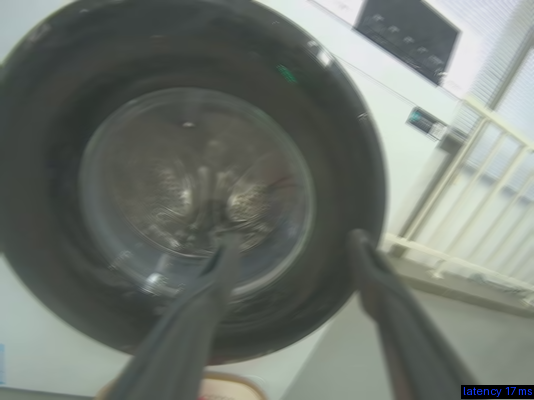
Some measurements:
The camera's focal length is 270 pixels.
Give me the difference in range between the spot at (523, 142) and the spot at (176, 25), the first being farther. roughly 1046 mm
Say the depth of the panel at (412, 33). roughly 320 mm
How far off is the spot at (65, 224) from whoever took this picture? roughly 354 mm
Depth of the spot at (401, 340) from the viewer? roughly 59 mm
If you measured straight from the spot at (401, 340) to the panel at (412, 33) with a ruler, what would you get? roughly 391 mm
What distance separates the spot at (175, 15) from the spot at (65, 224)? roughly 278 mm
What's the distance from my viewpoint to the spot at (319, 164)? roughly 348 mm
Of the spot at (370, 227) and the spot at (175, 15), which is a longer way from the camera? the spot at (370, 227)
